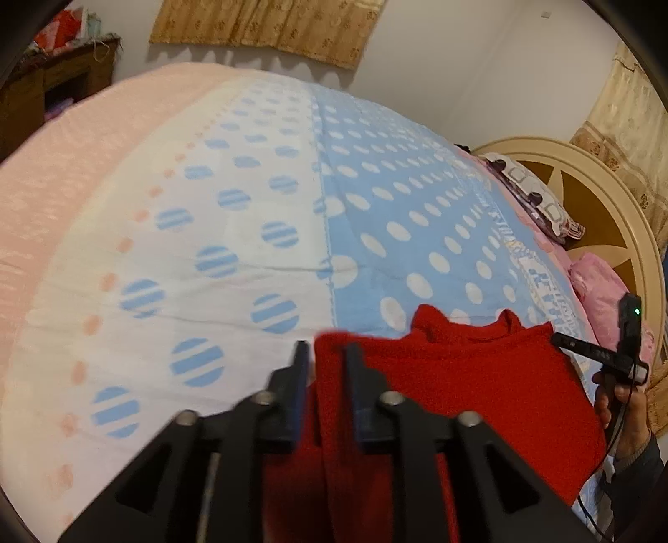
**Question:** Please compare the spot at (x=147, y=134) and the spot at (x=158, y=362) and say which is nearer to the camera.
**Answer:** the spot at (x=158, y=362)

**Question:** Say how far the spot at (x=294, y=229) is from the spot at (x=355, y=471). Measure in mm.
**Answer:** 157 mm

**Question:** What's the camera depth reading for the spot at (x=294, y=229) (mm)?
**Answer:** 183 mm

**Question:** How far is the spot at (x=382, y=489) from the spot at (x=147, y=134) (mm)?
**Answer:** 355 mm

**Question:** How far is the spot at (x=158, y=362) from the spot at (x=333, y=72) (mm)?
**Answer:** 1676 mm

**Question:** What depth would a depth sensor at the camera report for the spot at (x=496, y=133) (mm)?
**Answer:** 1052 mm

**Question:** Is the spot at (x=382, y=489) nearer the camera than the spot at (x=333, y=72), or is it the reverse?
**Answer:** the spot at (x=382, y=489)

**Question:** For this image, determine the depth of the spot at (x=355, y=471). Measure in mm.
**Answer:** 87 mm

